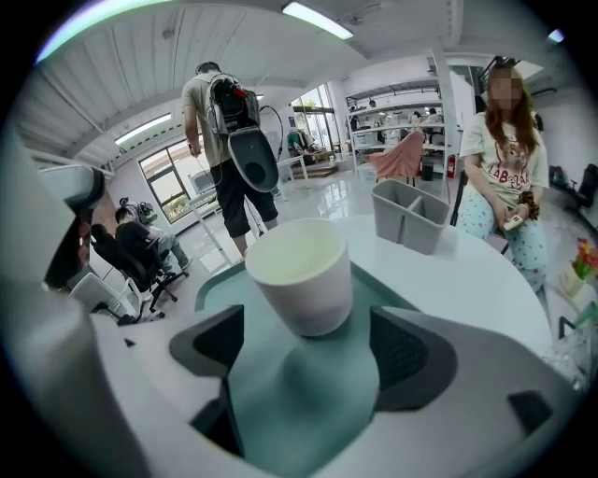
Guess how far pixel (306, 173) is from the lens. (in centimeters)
Around 290 cm.
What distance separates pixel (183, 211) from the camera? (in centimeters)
Around 346 cm.
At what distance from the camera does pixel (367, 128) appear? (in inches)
Roughly 93 in from the viewpoint.
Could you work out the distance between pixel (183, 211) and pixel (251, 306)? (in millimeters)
It comes to 4880 mm.
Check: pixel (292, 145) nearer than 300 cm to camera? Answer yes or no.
No
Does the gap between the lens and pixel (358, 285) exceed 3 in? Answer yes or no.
Yes
